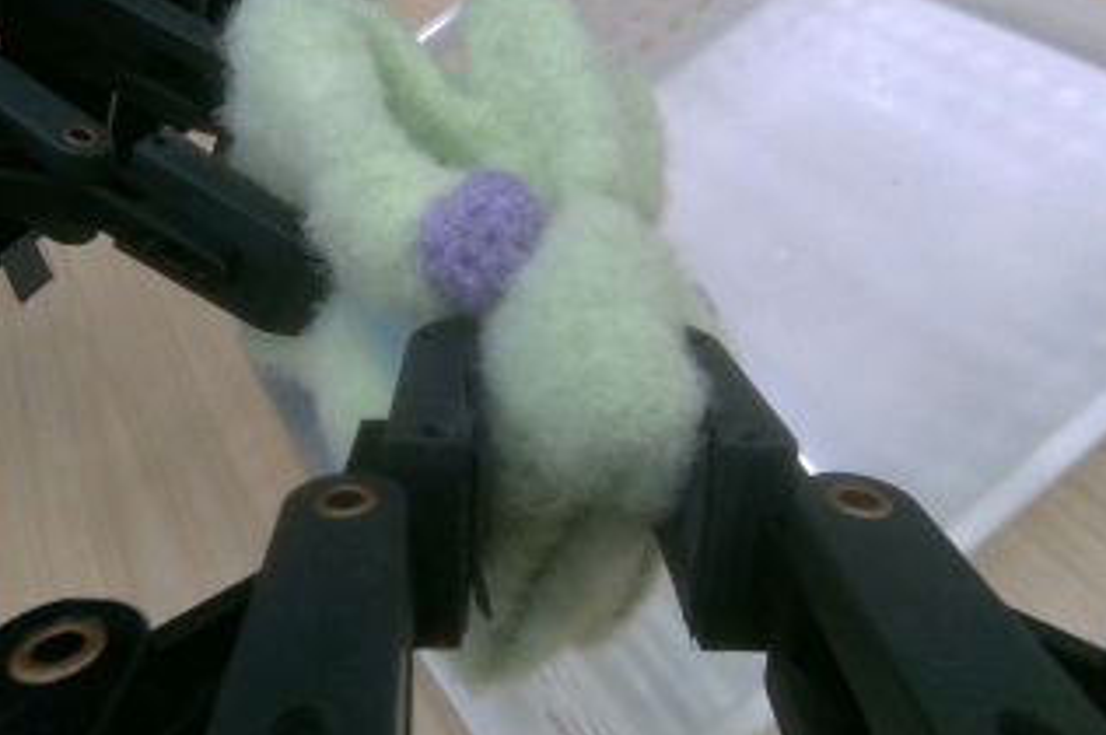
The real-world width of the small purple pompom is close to 0.7in.
